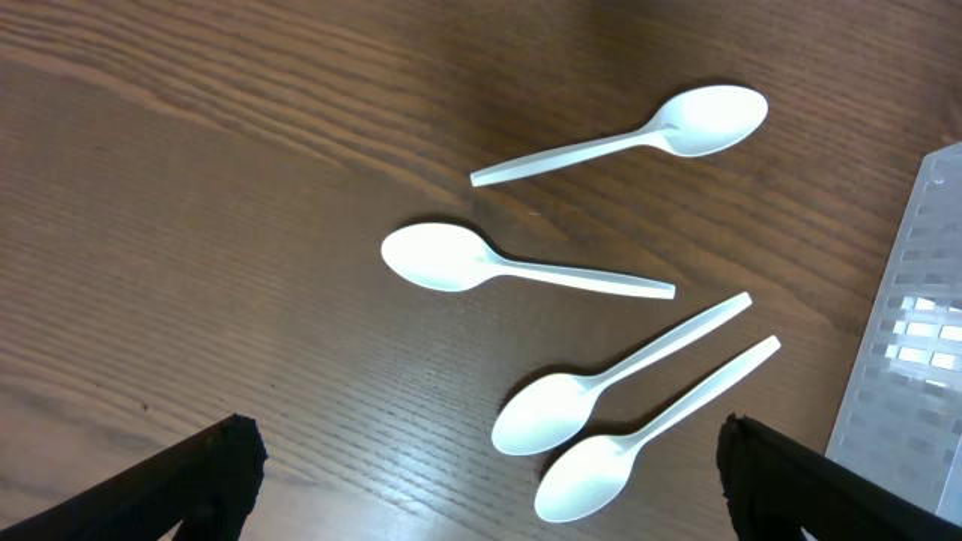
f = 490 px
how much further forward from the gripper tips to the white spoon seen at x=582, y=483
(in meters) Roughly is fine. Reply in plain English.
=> The along-axis distance from the fingertips to the white spoon seen at x=582, y=483 works out to 0.12 meters.
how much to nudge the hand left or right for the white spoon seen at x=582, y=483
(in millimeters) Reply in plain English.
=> Laterally, the white spoon seen at x=582, y=483 lies away from the gripper tips by 56 millimeters right.
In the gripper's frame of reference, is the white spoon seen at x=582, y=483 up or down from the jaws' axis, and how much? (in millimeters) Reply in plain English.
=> The gripper's vertical error to the white spoon seen at x=582, y=483, expressed in its own frame, is 158 millimeters down.
